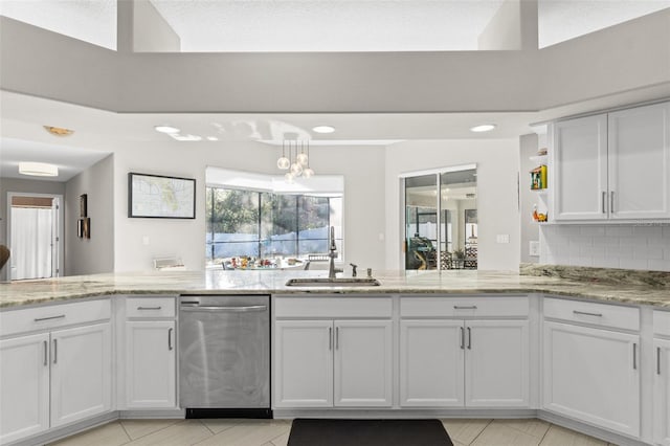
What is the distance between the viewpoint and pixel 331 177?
23.9 feet

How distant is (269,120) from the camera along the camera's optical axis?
9.14ft

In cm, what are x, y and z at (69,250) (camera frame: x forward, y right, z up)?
(777, -555, -58)

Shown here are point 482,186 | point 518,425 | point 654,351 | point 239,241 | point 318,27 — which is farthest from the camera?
point 239,241

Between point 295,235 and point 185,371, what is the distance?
515cm

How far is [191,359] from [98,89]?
193 cm

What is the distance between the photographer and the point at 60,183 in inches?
326

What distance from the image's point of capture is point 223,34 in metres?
2.98

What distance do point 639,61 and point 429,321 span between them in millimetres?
2047

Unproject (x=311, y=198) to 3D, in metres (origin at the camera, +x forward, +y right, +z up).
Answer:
(7.53, -0.48, 0.50)

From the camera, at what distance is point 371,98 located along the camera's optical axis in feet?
8.54

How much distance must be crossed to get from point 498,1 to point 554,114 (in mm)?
909

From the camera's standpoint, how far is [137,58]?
2.57 meters

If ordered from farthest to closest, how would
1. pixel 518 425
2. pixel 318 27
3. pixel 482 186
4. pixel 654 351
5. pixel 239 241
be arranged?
pixel 239 241 → pixel 482 186 → pixel 318 27 → pixel 518 425 → pixel 654 351

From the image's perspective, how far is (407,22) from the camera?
2.86 meters

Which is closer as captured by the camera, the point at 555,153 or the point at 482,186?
the point at 555,153

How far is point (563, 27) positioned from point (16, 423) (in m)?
4.53

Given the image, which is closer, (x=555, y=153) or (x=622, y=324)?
(x=622, y=324)

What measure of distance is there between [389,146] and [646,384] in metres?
5.53

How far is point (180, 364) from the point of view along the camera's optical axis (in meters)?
2.50

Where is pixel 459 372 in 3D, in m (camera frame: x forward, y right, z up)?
(2.47, 0.82, -0.99)

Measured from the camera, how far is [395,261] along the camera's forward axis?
22.4ft

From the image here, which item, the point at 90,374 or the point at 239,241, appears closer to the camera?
the point at 90,374
